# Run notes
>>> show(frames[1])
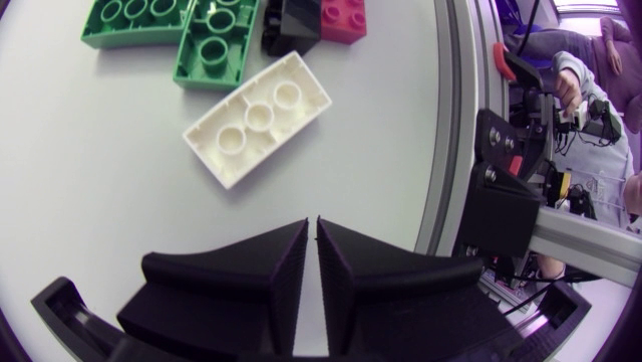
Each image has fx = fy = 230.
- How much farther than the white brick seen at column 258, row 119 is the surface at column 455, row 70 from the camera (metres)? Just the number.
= 0.046
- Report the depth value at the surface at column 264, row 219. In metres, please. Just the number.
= 0.125
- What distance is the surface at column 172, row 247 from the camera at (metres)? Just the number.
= 0.108
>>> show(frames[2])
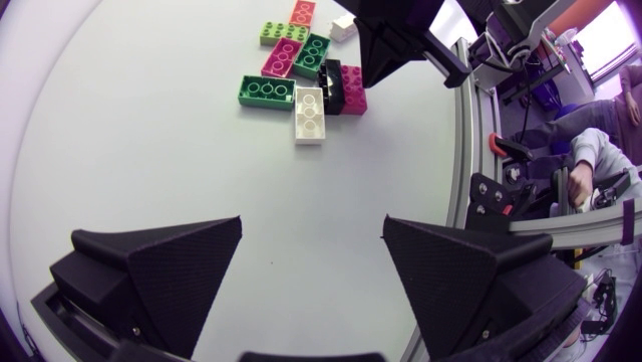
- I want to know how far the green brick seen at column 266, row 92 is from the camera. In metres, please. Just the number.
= 0.258
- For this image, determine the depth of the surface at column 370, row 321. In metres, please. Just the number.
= 0.221
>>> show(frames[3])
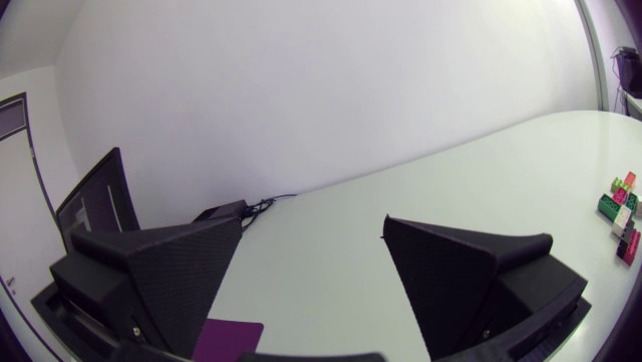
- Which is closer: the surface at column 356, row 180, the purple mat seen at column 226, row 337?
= purple mat seen at column 226, row 337
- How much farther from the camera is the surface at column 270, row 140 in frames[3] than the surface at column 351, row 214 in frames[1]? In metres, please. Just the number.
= 0.666
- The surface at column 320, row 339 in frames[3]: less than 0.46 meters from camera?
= Yes.
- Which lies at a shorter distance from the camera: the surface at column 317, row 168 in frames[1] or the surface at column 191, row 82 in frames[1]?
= surface at column 191, row 82 in frames[1]
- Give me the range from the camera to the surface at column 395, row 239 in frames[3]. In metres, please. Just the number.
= 0.096
